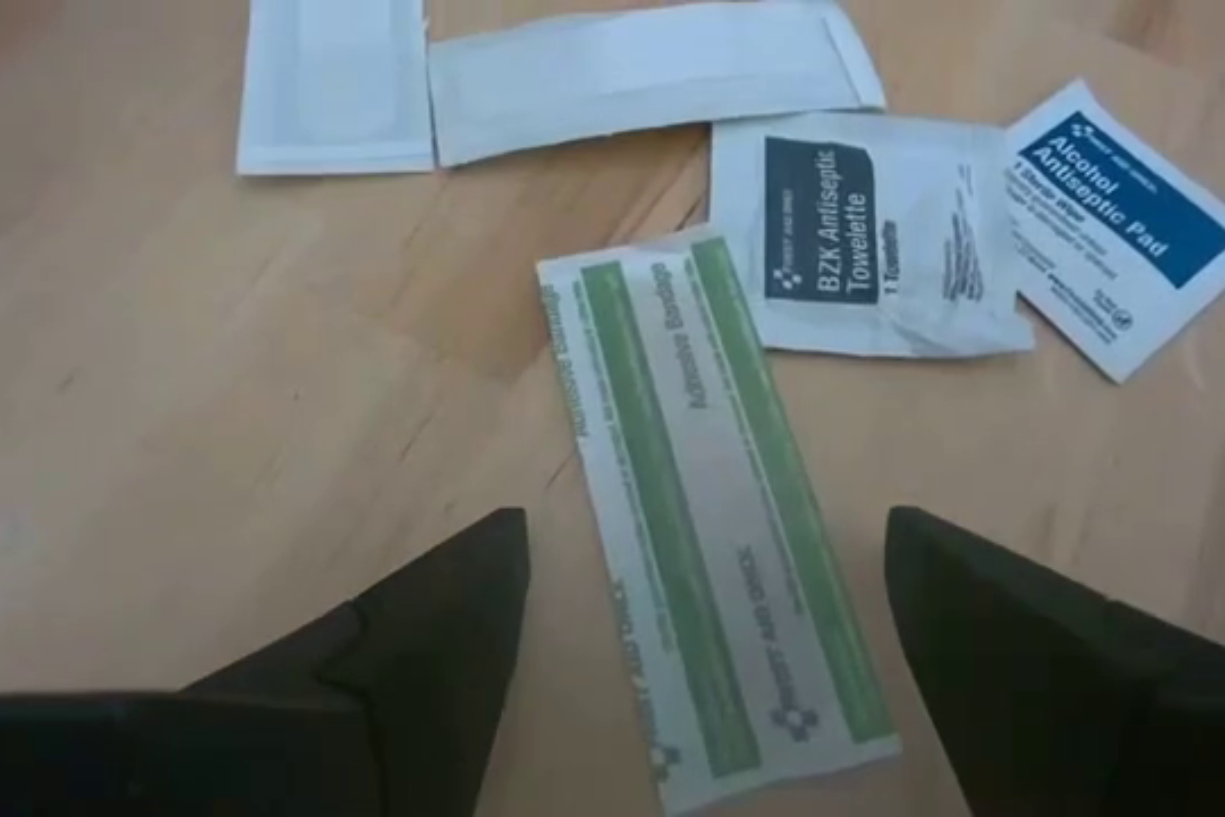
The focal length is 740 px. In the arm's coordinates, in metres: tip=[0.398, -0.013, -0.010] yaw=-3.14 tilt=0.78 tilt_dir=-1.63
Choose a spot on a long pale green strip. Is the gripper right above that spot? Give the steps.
Long pale green strip: pixel (731, 745)
Going straight down, the gripper lands at: (710, 541)
Error right in the picture: about 0.002 m
Error up in the picture: about -0.028 m
Picture right, in the arm's axes = (cos(yaw), sin(yaw)) = (cos(-3.14), sin(-3.14)) = (-1.000, -0.002)
Picture up, in the arm's axes = (-sin(yaw), cos(yaw)) = (0.002, -1.000)
Move = error right * picture right + error up * picture up = 0.002 * (-1.000, -0.002) + (-0.028) * (0.002, -1.000) = (-0.002, 0.028) m
Target = tip + move = (0.398, -0.013) + (-0.002, 0.028) = (0.396, 0.015) m
Length of the move = sqrt((-0.002)^2 + 0.028^2) = 0.028 m
Lined up (within 0.02 m)? 0.028 >= 0.02, so no
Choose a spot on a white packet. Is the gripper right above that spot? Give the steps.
White packet: pixel (858, 203)
Going straight down, the gripper lands at: (710, 541)
Error right in the picture: about 0.029 m
Error up in the picture: about 0.064 m
Picture right, in the arm's axes = (cos(yaw), sin(yaw)) = (cos(-3.14), sin(-3.14)) = (-1.000, -0.002)
Picture up, in the arm's axes = (-sin(yaw), cos(yaw)) = (0.002, -1.000)
Move = error right * picture right + error up * picture up = 0.029 * (-1.000, -0.002) + 0.064 * (0.002, -1.000) = (-0.029, -0.064) m
Target = tip + move = (0.398, -0.013) + (-0.029, -0.064) = (0.369, -0.077) m
Length of the move = sqrt((-0.029)^2 + (-0.064)^2) = 0.070 m
Lined up (within 0.02 m)? 0.070 >= 0.02, so no
